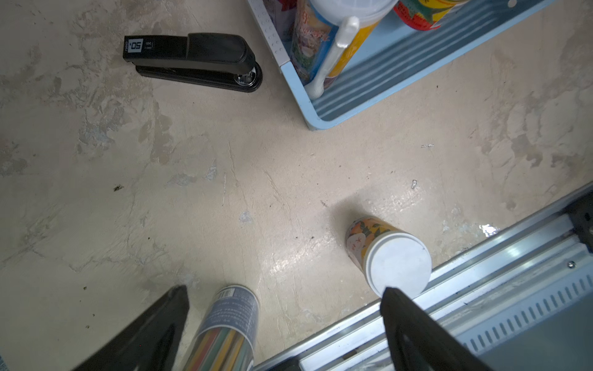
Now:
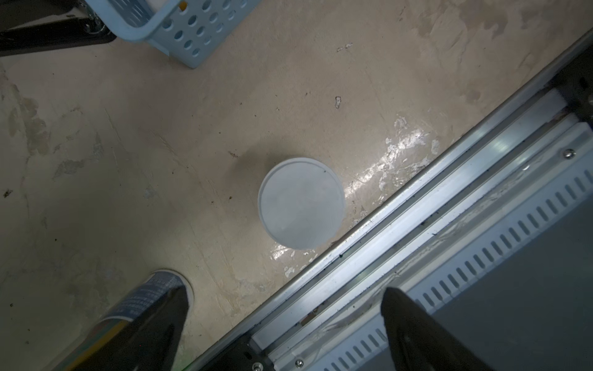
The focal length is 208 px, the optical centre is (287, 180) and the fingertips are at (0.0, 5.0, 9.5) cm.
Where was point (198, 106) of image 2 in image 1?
[306, 159]
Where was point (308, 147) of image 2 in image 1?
[384, 212]
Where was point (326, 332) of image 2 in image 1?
[365, 369]
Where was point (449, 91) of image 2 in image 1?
[495, 197]
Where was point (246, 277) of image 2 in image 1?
[308, 307]
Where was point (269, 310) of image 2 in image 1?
[319, 340]
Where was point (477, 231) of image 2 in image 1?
[499, 308]
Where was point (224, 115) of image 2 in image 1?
[324, 171]
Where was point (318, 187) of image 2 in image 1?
[416, 258]
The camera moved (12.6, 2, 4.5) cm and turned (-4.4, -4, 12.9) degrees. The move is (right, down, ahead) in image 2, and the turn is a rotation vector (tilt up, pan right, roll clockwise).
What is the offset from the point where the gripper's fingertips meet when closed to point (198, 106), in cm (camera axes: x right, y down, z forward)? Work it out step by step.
In image 1: (306, 159)
Lens distortion: small
With the camera's turn undone = (306, 159) rotated by (4.4, 4, -12.9) degrees = (314, 137)
Disparity in x = 314 - 198 = 116 px
Pixels from centre = 314 - 287 = 27 px
Depth = (focal length · move right - pixels from centre · move ahead) / disparity = (208 · 12.6 - 27 · 4.5) / 116 = (2620.8 - 121.5) / 116 = 2499.3 / 116 = 21.5 cm
Right of the camera ≈ -9.2 cm
Down from the camera ≈ -7.2 cm
Offset = (right, down, depth) - fingertips = (-9.2, -7.2, 21.5) - (0.0, 5.0, 9.5) = (-9.2, -12.2, 12.0) cm
Would the fingertips close on that exact spot? no
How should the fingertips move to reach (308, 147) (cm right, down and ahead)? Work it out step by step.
In image 1: (384, 212)
Lens distortion: small
With the camera's turn undone = (384, 212) rotated by (4.4, 4, -12.9) degrees = (405, 172)
Disparity in x = 405 - 308 = 97 px
Pixels from centre = 405 - 287 = 118 px
Depth = (focal length · move right - pixels from centre · move ahead) / disparity = (208 · 12.6 - 118 · 4.5) / 97 = (2620.8 - 531) / 97 = 2089.8 / 97 = 21.5 cm
Right of the camera ≈ 2.2 cm
Down from the camera ≈ -3.2 cm
Offset = (right, down, depth) - fingertips = (2.2, -3.2, 21.5) - (0.0, 5.0, 9.5) = (2.2, -8.2, 12.0) cm
Would the fingertips close on that exact spot? no
